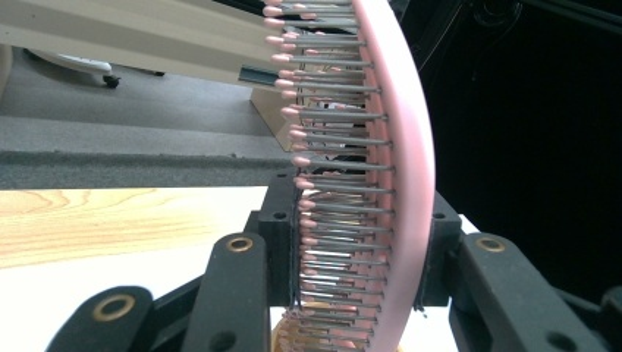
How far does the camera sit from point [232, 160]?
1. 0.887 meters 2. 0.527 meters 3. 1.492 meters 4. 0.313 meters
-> 3.
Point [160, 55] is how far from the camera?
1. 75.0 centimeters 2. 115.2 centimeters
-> 2.
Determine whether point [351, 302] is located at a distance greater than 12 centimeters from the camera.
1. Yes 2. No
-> 2.
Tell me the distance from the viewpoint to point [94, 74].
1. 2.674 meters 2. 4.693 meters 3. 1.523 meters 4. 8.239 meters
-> 3.
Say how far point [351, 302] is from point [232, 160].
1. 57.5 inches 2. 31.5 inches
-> 1.
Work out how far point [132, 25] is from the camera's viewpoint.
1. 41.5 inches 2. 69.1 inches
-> 1.
